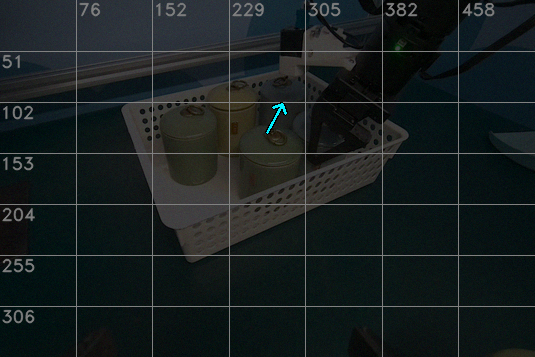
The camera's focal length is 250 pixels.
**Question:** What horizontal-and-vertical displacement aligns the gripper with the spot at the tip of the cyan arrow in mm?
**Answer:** 79 mm to the right and 30 mm up, roughly.

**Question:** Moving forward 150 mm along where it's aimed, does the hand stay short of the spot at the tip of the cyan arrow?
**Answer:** Yes.

